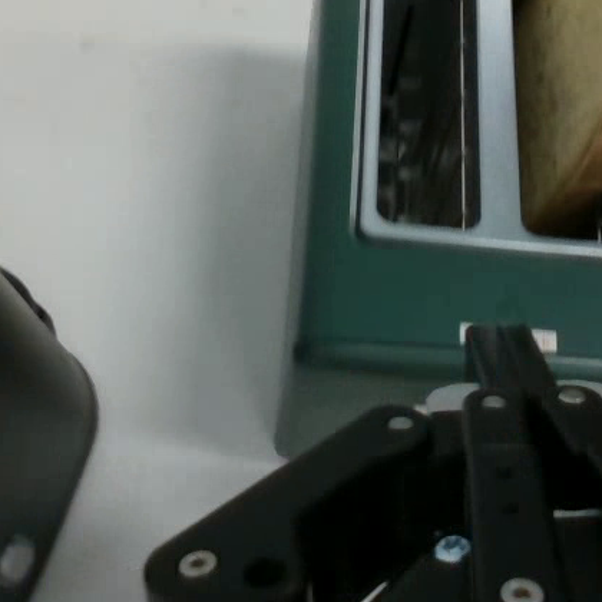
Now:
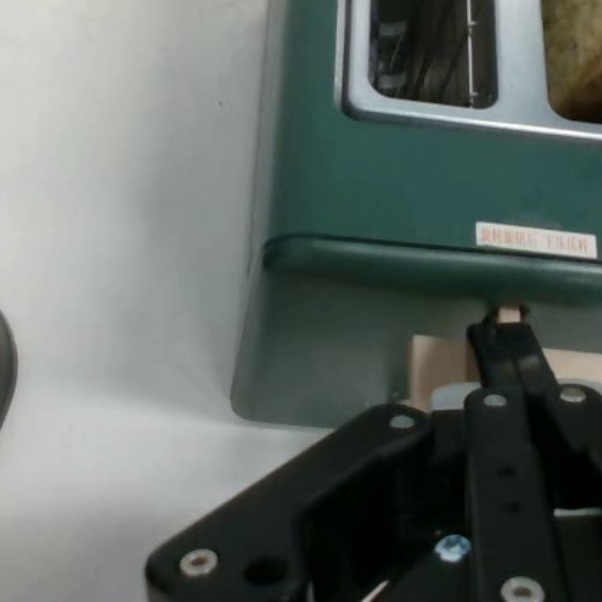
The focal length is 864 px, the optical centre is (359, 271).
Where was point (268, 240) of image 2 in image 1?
[298, 338]
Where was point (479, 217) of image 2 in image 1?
[463, 319]
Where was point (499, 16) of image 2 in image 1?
[483, 150]
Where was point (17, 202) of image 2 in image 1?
[97, 275]
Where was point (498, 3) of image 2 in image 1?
[482, 139]
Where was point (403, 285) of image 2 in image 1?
[404, 374]
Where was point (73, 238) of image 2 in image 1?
[143, 305]
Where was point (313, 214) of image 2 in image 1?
[333, 320]
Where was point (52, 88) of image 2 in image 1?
[123, 174]
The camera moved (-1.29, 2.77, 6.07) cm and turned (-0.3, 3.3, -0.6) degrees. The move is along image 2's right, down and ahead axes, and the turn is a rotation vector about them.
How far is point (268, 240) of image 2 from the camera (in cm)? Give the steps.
In image 1: (298, 338)
Lens distortion: small
Without the rotation = (298, 338) rotated by (0.3, -3.3, 0.6) degrees = (247, 333)
Disparity in y = 333 - 240 = 93 px
Pixels from centre = 333 - 271 = 62 px
Depth = (focal length × move down - pixels from centre × move ahead) / disparity = (864 × 2.77 - 62 × 6.07) / 93 = (2393.28 - 376.34) / 93 = 2016.94 / 93 = 21.7 cm
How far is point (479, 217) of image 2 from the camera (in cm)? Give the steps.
In image 1: (463, 319)
Lens distortion: small
Without the rotation = (463, 319) rotated by (0.3, -3.3, 0.6) degrees = (412, 315)
Disparity in y = 315 - 217 = 98 px
Pixels from centre = 315 - 271 = 44 px
Depth = (focal length × move down - pixels from centre × move ahead) / disparity = (864 × 2.77 - 44 × 6.07) / 98 = (2393.28 - 267.08) / 98 = 2126.2 / 98 = 21.7 cm
